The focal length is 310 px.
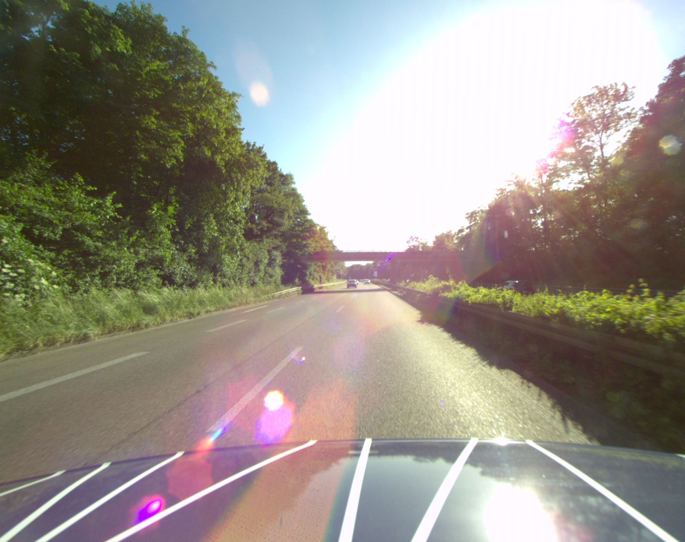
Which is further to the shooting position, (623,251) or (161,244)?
(623,251)

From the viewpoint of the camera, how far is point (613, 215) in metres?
23.2

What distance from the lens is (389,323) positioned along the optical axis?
1138 cm

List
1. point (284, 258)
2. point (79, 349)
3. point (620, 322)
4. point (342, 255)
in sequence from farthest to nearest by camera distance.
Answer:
point (342, 255), point (284, 258), point (79, 349), point (620, 322)

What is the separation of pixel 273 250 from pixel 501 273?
3391cm

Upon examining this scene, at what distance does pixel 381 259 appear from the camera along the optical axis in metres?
54.5

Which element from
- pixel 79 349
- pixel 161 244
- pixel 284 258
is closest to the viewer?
pixel 79 349

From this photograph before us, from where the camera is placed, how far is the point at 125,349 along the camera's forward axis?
8854 mm

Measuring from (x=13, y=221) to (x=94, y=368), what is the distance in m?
8.20

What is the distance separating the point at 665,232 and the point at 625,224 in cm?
265

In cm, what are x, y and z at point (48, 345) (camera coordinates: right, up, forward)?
(-756, -196, 878)

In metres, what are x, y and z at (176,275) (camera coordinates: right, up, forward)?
(-9.29, -0.28, 18.75)

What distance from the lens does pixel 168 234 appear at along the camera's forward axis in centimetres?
1761

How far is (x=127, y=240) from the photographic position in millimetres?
16073

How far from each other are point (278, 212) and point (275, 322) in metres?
32.5

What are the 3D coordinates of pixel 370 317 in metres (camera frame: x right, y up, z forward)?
(1.27, -2.00, 13.36)

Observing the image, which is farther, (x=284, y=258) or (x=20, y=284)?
(x=284, y=258)

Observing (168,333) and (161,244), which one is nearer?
(168,333)

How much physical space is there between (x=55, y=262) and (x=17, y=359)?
18.3ft

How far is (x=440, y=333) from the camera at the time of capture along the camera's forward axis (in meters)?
8.97

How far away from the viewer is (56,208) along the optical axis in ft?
44.5

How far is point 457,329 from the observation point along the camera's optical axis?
30.4ft

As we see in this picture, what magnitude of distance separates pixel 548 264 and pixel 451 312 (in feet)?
100
